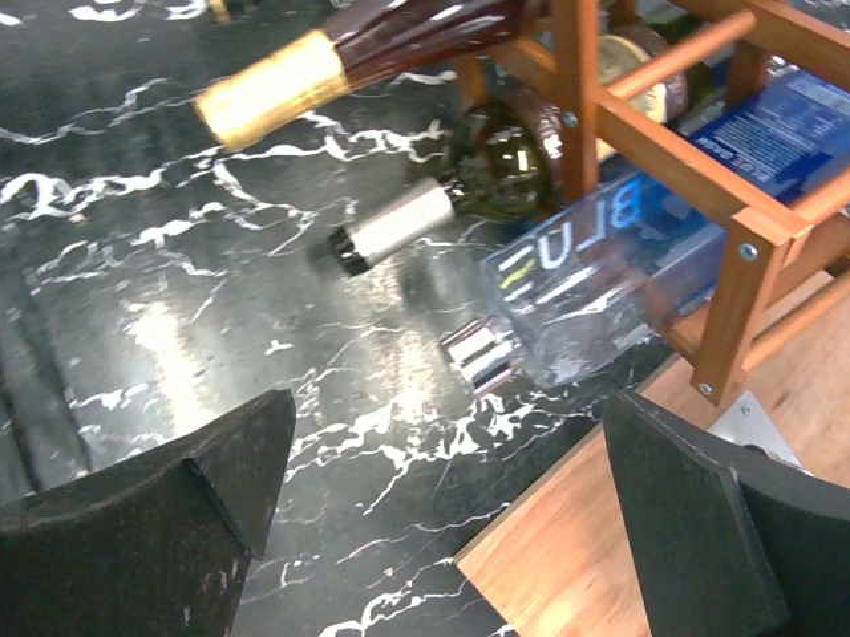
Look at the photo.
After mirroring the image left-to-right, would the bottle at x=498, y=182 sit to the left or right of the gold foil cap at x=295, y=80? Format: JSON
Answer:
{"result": "left"}
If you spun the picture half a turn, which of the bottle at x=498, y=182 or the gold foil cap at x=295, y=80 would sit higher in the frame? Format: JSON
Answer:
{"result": "the bottle"}
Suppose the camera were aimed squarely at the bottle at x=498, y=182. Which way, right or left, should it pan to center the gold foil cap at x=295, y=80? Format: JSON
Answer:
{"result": "left"}
